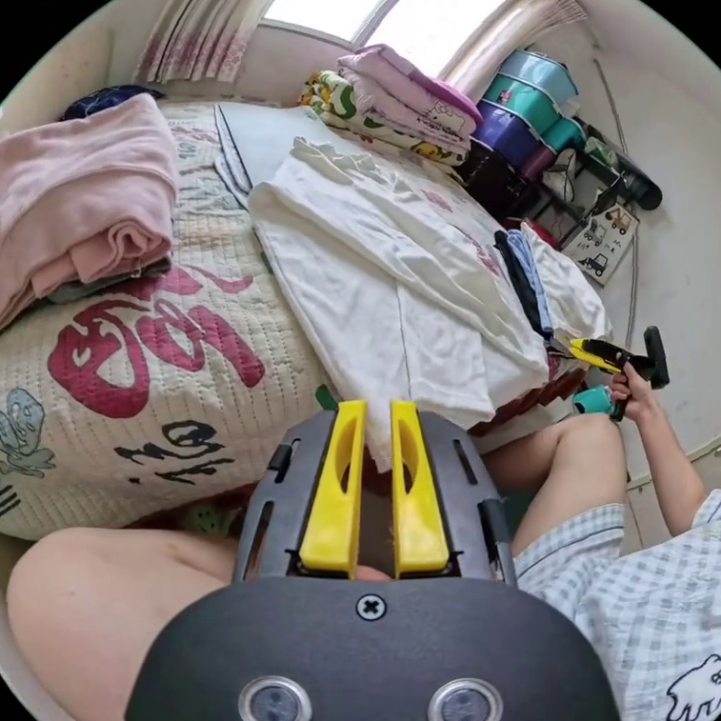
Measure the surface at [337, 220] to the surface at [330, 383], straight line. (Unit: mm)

They're about 399 mm apart.

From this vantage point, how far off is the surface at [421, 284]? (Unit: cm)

Roughly 52.3 cm.

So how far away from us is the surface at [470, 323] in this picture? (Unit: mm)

The depth is 561 mm.

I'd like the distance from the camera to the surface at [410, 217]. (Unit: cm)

Roughly 66.0 cm.

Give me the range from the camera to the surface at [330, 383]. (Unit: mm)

About 365 mm.

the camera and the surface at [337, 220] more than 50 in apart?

no

